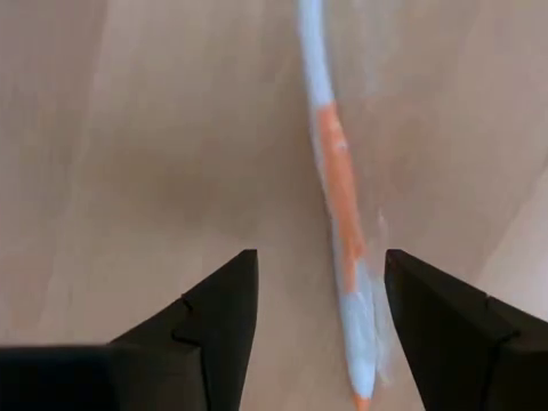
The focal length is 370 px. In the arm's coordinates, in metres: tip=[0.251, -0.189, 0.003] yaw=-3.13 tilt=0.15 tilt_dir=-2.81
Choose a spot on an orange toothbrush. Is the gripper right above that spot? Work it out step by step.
Orange toothbrush: at (338, 184)
Going straight down, the gripper lands at: (316, 244)
Gap right in the image ≈ 0.006 m
Gap up in the image ≈ 0.021 m
Image right, in the arm's axes = (cos(yaw), sin(yaw)) = (cos(-3.13), sin(-3.13)) = (-1.000, -0.012)
Image up, in the arm's axes = (-sin(yaw), cos(yaw)) = (0.012, -1.000)
Move = gap right × image right + gap up × image up = 0.006 × (-1.000, -0.012) + 0.021 × (0.012, -1.000) = (-0.006, -0.021) m
Target = tip + move = (0.251, -0.189) + (-0.006, -0.021) = (0.245, -0.210) m
Length of the move = √((-0.006)² + (-0.021)²) = 0.022 m
Lined up (within 0.02 m)? 0.022 ≥ 0.02, so no
